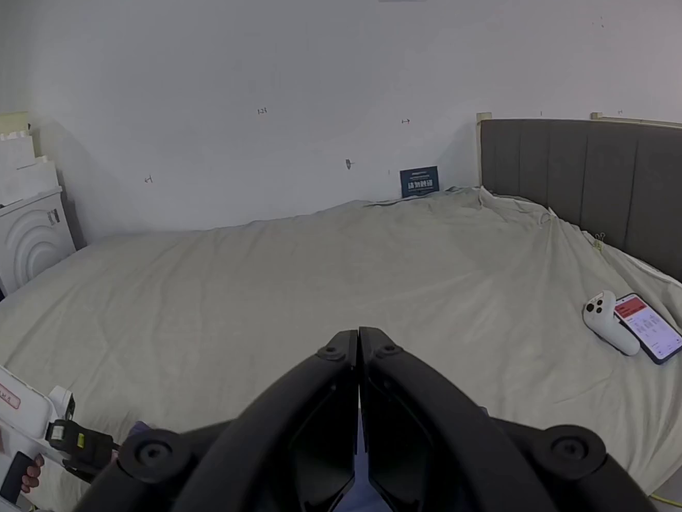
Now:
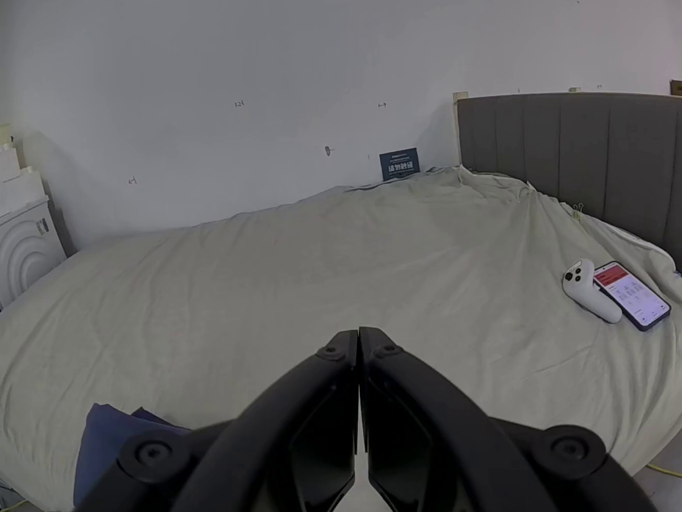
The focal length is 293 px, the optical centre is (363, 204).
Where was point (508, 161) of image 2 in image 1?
[529, 185]
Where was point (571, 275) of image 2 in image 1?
[592, 307]
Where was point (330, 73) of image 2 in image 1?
[355, 86]
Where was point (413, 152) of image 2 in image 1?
[434, 170]
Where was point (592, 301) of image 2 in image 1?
[611, 333]
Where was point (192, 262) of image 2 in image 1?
[206, 268]
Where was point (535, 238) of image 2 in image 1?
[556, 266]
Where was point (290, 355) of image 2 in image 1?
hidden
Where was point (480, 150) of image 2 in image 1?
[501, 172]
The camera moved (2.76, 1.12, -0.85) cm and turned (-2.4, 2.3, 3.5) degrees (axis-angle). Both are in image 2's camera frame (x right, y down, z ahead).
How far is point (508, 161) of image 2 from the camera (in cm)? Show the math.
Match in image 1: (529, 185)
Lens distortion: too large to triangulate
Depth by eye ≈ 86.5 cm
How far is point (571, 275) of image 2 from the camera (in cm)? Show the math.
Match in image 1: (592, 307)
Lens distortion: too large to triangulate
Depth by eye ≈ 39.4 cm
